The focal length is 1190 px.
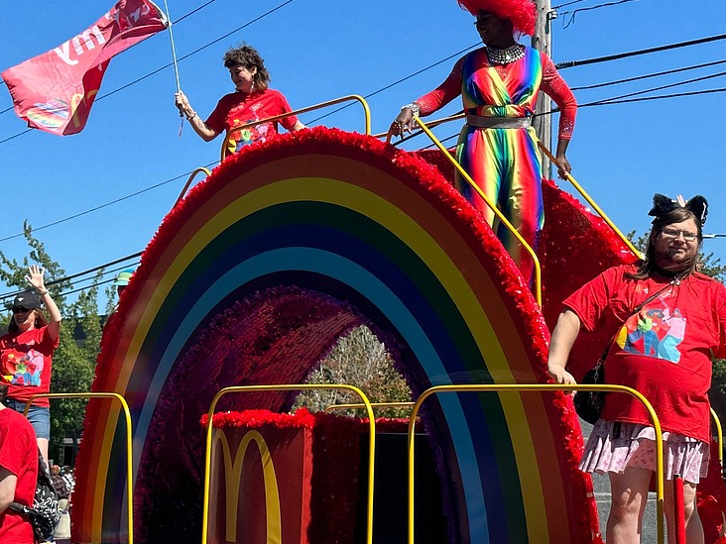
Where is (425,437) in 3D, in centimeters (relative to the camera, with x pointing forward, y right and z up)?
(616, 32, -85)

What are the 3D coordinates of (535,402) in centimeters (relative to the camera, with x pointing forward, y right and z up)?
(514, 74, -56)

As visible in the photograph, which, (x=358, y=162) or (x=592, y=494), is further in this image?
(x=358, y=162)

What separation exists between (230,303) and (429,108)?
180 cm

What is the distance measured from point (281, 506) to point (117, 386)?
6.71 ft

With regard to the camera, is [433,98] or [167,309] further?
[167,309]

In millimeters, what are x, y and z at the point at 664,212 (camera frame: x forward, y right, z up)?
(4632, 1166, 231)

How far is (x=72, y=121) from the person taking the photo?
8546mm

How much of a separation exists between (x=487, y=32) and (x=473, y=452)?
222cm

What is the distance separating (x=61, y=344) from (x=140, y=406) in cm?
3292

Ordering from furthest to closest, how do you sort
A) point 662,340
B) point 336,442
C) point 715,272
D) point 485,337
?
1. point 715,272
2. point 336,442
3. point 485,337
4. point 662,340

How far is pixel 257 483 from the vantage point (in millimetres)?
6446

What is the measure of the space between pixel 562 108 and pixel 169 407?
301cm

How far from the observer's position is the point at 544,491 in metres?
5.12

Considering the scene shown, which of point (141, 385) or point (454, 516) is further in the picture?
point (141, 385)

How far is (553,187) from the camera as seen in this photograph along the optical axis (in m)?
6.72

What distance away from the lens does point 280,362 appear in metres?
7.75

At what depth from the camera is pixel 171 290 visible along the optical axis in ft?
24.7

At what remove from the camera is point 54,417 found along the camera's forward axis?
40575 mm

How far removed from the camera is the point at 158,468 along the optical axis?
7429 millimetres

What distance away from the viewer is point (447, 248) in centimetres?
563

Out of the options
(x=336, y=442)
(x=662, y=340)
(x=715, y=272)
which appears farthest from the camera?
(x=715, y=272)

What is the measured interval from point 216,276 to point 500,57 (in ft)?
7.21
